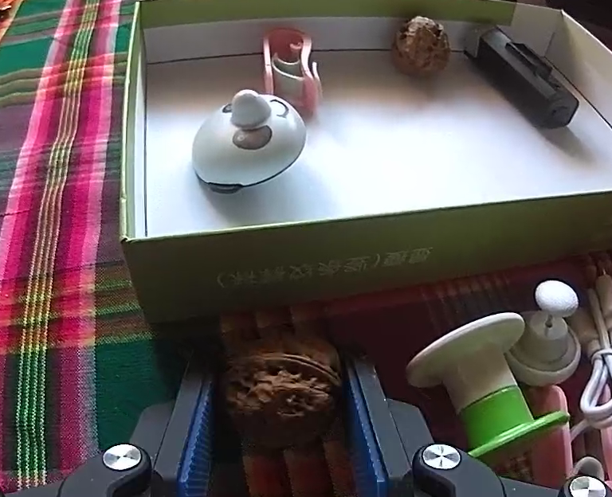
Are the camera and the point at (x=242, y=241) less than 20 cm apart? True or false? true
From the camera's viewpoint, is the point at (x=151, y=252) closer in than the point at (x=394, y=310)? True or false? true
how far away is the point at (x=337, y=13) from the camera in this shot
Use a full sentence. From the look of it, the point at (x=337, y=13) is 21.9 cm from the camera.
Give the depth of the point at (x=477, y=13) relative to the camera. Use a full sentence. Along the camera's viewing axis, the point at (x=477, y=13) is 23.4 cm out.
What is the true 3D distance from the point at (x=394, y=310) to the point at (x=308, y=354)? Use a full sentence. distance from the point at (x=394, y=310) to the point at (x=308, y=354) is roughly 4.4 cm
